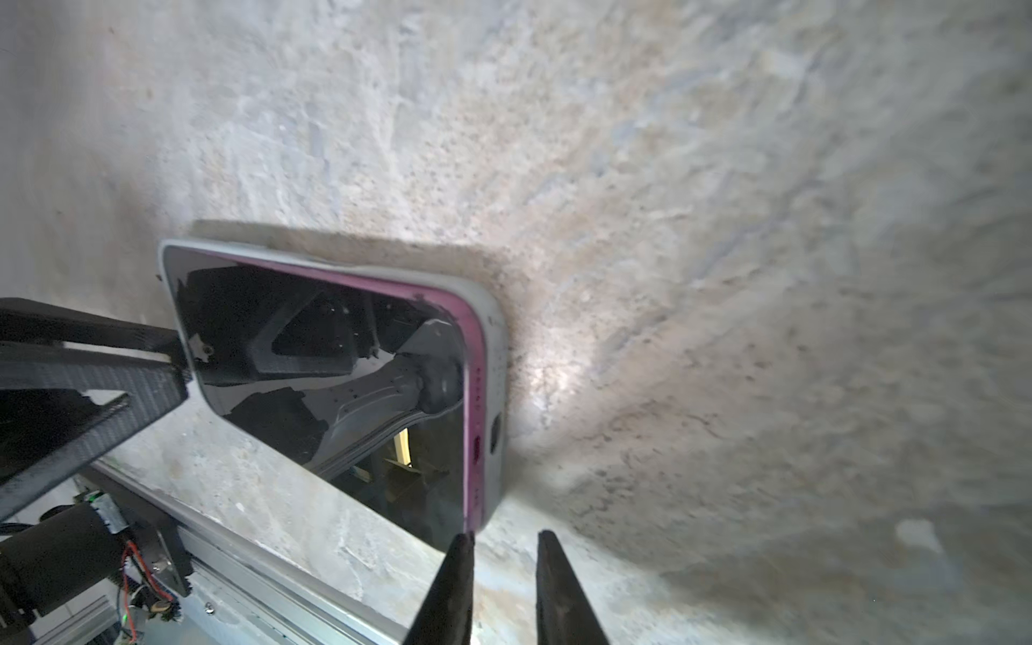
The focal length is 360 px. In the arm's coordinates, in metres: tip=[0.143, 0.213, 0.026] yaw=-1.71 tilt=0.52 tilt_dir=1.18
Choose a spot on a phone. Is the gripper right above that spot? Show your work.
Phone: pixel (345, 361)
Going straight down, the gripper lands at: (520, 510)
Error right in the picture ≈ -0.051 m
Error up in the picture ≈ 0.040 m
Picture right, in the arm's axes = (cos(yaw), sin(yaw)) = (cos(-1.71), sin(-1.71)) = (-0.139, -0.990)
Picture up, in the arm's axes = (-sin(yaw), cos(yaw)) = (0.990, -0.139)
Move = error right · picture right + error up · picture up = -0.051 · (-0.139, -0.990) + 0.040 · (0.990, -0.139) = (0.047, 0.045) m
Goal = tip + move = (0.143, 0.213) + (0.047, 0.045) = (0.190, 0.258) m
Length of the move = √(0.047² + 0.045²) = 0.065 m
Lined up (within 0.02 m)? 0.065 ≥ 0.02, so no
